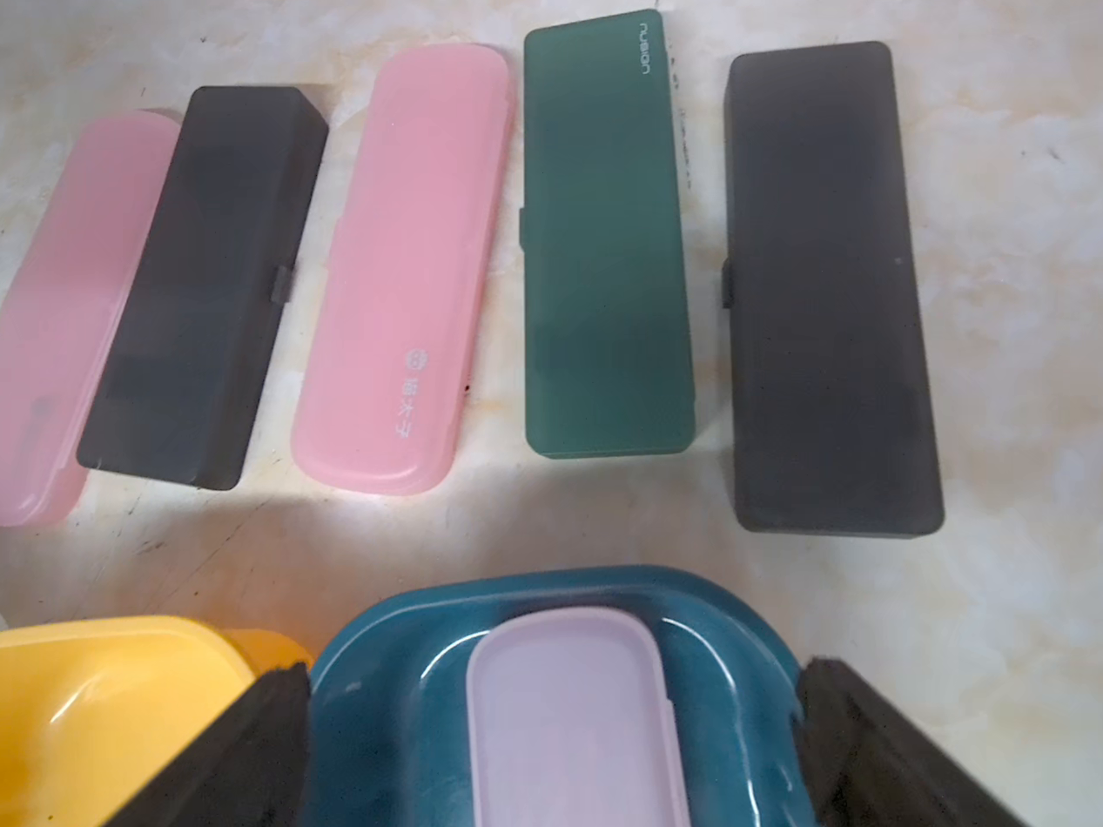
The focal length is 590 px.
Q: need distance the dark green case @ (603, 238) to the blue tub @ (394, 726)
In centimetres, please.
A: 21
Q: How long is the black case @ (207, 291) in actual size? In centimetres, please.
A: 20
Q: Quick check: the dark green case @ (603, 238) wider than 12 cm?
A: no
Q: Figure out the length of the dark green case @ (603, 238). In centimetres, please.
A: 21
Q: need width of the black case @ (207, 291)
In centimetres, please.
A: 8
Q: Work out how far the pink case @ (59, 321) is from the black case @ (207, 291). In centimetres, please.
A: 10
